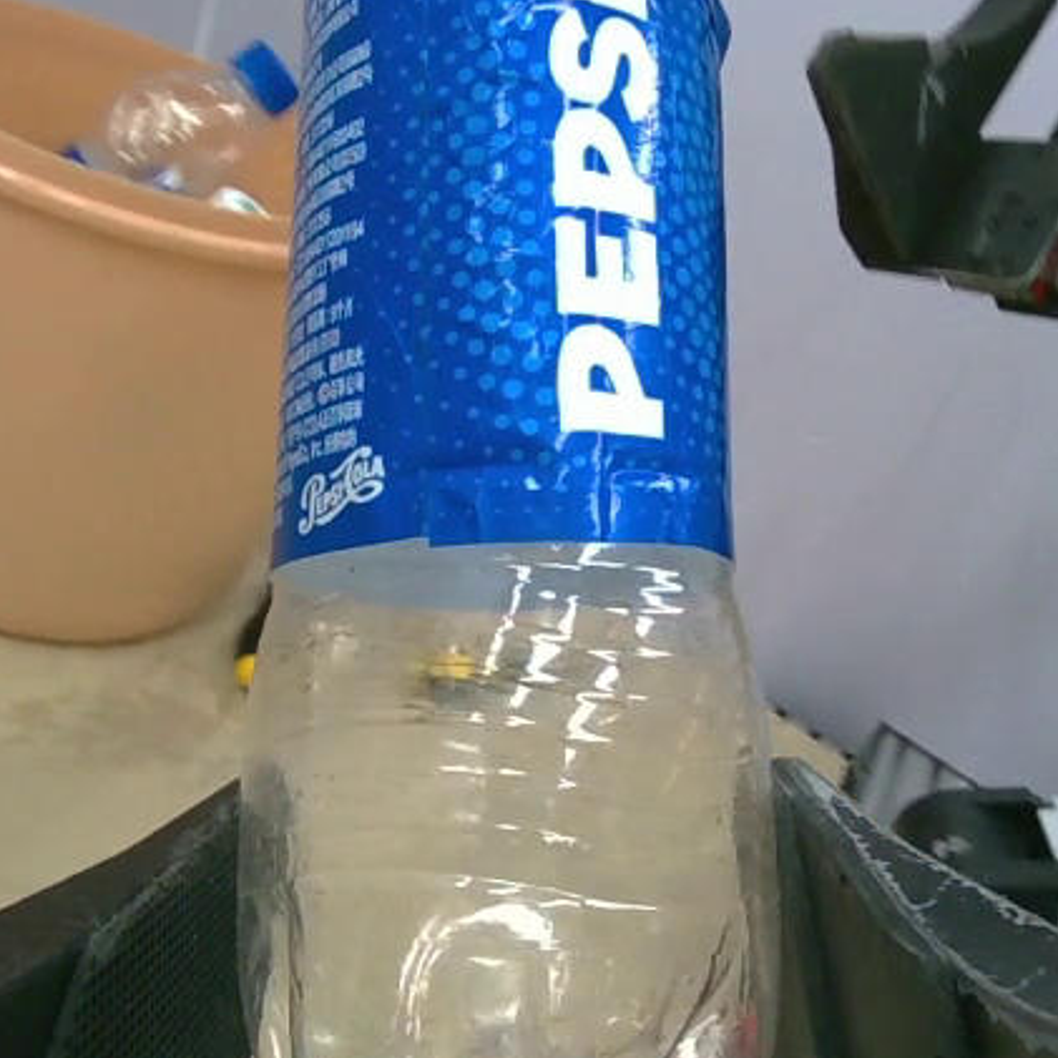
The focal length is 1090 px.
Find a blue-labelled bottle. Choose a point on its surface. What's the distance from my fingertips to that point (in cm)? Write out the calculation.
Where the fingertips would meet: pixel (535, 778), depth ~ 14.8 cm
Blue-labelled bottle: pixel (511, 830), depth ~ 10.6 cm
Ahead = object depth - fingertip depth = 10.6 - 14.8 = -4.2 cm
Right of the fingertips ~ 0.0 cm
Down from the fingertips ~ -0.2 cm
Straight-line distance = sqrt(ahead**2 + right**2 + down**2) = sqrt((-4.2)**2 + 0.0**2 + (-0.2)**2) = 4.2 cm
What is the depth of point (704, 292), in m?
0.126
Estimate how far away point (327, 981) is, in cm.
10.5
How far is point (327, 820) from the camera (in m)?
0.109
